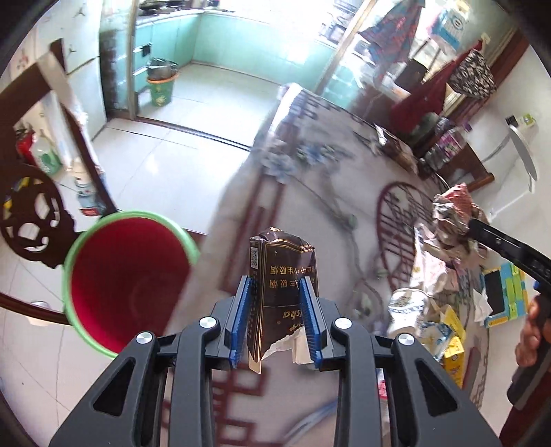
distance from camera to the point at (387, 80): 29.0 inches
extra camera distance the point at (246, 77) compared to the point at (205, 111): 19.9 inches
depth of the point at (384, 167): 18.2 inches
